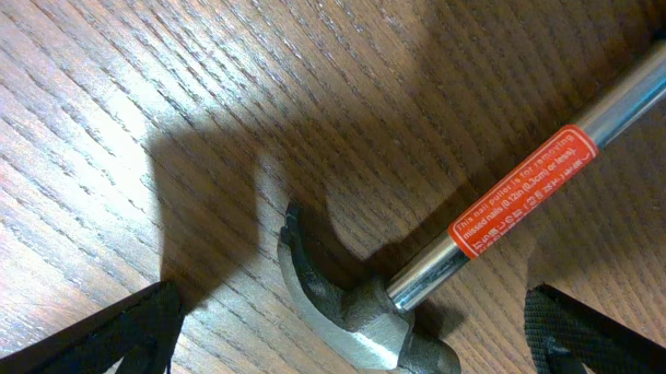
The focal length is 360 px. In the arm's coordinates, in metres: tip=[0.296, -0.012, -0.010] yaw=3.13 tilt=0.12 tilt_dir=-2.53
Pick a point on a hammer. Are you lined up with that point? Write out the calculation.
Hammer: at (361, 318)
Spot straight below the gripper: (349, 303)
Error right in the picture ≈ 0.002 m
Error up in the picture ≈ 0.002 m
Picture right, in the arm's axes = (cos(yaw), sin(yaw)) = (cos(3.13), sin(3.13)) = (-1.000, 0.012)
Picture up, in the arm's axes = (-sin(yaw), cos(yaw)) = (-0.012, -1.000)
Move = error right × picture right + error up × picture up = 0.002 × (-1.000, 0.012) + 0.002 × (-0.012, -1.000) = (-0.002, -0.002) m
Target = tip + move = (0.296, -0.012) + (-0.002, -0.002) = (0.294, -0.014) m
Distance to move = √((-0.002)² + (-0.002)²) = 0.003 m
Lined up (within 0.02 m)? 0.003 < 0.02, so yes
